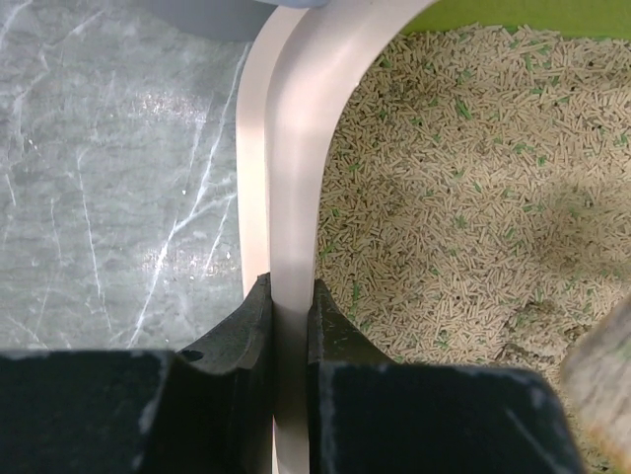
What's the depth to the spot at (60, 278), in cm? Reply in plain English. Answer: It's 26.2 centimetres away.
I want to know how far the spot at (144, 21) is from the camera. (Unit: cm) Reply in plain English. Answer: Looks like 23.1 centimetres.
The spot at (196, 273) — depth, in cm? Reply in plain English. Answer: It's roughly 26.2 centimetres from the lens.
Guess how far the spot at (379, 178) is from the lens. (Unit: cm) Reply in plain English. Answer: About 23.5 centimetres from the camera.
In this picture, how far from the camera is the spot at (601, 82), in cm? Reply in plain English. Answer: It's 22.5 centimetres away.
